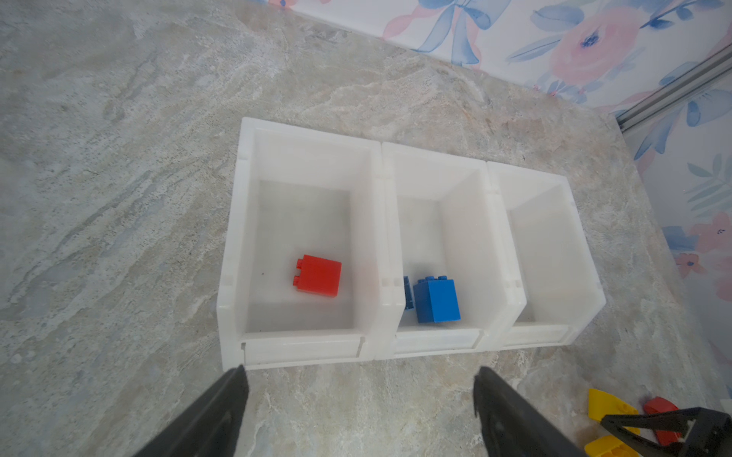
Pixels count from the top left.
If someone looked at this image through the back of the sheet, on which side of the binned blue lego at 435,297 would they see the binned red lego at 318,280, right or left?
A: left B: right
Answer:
B
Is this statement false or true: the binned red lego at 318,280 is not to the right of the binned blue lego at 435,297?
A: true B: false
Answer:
A
